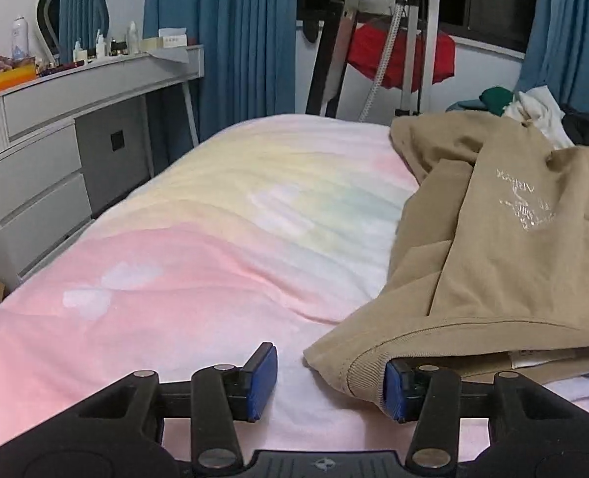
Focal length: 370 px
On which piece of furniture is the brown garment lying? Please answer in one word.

Bed

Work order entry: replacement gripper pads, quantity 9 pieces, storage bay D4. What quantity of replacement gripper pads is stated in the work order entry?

9 pieces

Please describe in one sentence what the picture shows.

A two-fingered gripper with blue tips is at the edge of a brown garment on a bed with pastel-coloured bedding, with a dressing table and blue curtains in the background.

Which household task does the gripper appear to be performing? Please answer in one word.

Folding

Of pixel [55, 145] and pixel [292, 55], which sits deeper in the scene?

pixel [292, 55]

i need the depth for the metal stand @ [416, 46]
Report lengths in metres.

1.072 meters

The grey dressing table @ [38, 158] further away than pixel [71, 210]?

no

How far is pixel [222, 7] from where the picture was taken (metres)?

1.547 meters

